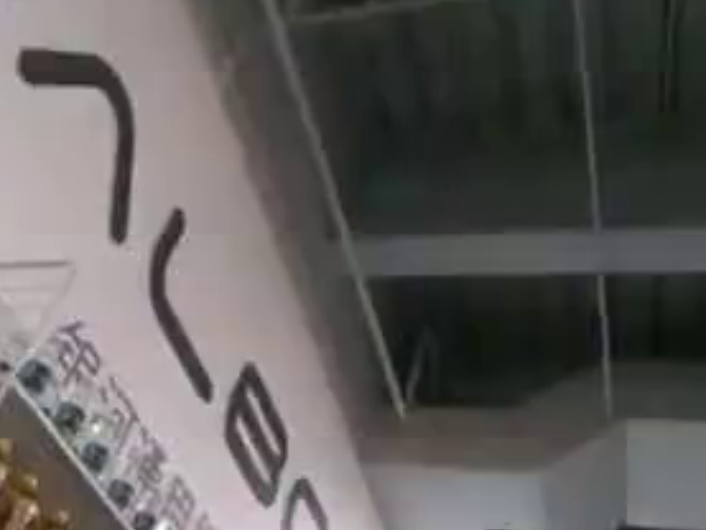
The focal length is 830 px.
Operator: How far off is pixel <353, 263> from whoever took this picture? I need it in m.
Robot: 0.860 meters
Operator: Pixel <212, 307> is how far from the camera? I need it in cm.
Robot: 61.7 centimeters
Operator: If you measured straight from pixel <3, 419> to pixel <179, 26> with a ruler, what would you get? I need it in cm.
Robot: 35.9 centimeters
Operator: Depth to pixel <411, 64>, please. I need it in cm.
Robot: 87.9 centimeters
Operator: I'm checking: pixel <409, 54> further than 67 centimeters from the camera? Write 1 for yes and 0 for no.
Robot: 1
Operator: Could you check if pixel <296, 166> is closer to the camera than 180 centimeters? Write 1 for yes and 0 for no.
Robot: 1
